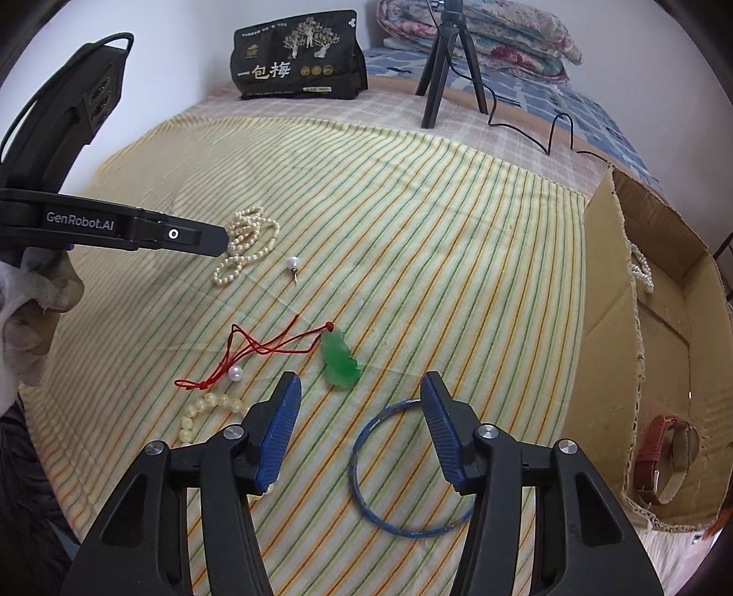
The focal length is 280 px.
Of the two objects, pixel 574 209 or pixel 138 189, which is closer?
pixel 574 209

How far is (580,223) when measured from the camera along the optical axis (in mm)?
190

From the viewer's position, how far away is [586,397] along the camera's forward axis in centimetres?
10.4

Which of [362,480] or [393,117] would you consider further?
[393,117]

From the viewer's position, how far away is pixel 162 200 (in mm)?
220

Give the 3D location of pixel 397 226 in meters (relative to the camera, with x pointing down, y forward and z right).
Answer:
(-0.052, 0.183, 0.025)

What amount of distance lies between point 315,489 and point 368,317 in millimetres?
91

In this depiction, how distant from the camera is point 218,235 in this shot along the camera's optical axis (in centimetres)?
14.7

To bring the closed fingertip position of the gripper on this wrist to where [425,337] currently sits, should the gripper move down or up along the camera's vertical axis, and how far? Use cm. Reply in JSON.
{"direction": "up", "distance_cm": 2.0}

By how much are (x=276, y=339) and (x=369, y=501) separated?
3.71 inches

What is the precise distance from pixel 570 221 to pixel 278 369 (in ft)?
0.840

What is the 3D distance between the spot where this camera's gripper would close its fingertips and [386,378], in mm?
12

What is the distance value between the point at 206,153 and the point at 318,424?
315 mm

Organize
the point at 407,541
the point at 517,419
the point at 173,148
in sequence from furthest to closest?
the point at 173,148 > the point at 517,419 > the point at 407,541

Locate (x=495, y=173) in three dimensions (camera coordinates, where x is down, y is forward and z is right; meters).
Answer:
(-0.120, 0.218, 0.124)

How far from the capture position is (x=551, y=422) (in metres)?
0.115

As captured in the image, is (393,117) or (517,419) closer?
(517,419)

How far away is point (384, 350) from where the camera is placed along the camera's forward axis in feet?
0.460

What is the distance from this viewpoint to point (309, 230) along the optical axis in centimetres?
18.3

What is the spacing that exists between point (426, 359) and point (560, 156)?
0.339 m

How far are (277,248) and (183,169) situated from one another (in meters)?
0.199

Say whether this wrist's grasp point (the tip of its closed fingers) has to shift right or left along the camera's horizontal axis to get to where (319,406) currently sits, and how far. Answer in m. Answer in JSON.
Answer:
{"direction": "left", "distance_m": 0.021}

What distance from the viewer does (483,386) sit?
0.421ft

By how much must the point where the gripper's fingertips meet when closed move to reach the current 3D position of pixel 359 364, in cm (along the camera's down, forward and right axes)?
(-0.7, 0.8, -0.2)

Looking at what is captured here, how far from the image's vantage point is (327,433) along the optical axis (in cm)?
12.1

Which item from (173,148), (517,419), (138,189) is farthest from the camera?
(173,148)

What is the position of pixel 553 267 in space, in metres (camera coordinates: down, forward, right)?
(-0.026, 0.164, 0.135)
